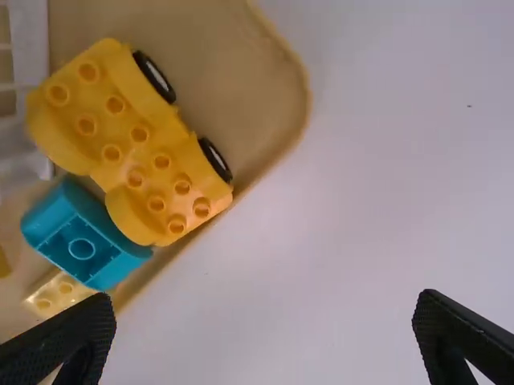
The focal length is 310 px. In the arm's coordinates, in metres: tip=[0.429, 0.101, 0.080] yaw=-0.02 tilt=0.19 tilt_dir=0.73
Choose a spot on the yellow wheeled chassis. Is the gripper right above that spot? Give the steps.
Yellow wheeled chassis: at (129, 146)
Where the gripper would land: (241, 200)
Offset right in the picture ≈ -0.054 m
Offset up in the picture ≈ 0.038 m
Picture right, in the arm's axes = (cos(yaw), sin(yaw)) = (cos(-0.02), sin(-0.02)) = (1.000, -0.020)
Picture up, in the arm's axes = (-sin(yaw), cos(yaw)) = (0.020, 1.000)
Move = offset right × picture right + offset up × picture up = -0.054 × (1.000, -0.020) + 0.038 × (0.020, 1.000) = (-0.053, 0.039) m
New position = tip + move = (0.429, 0.101) + (-0.053, 0.039) = (0.376, 0.140) m
Length of the move = √((-0.053)² + 0.039²) = 0.066 m
Lined up (within 0.02 m)? 0.066 ≥ 0.02, so no
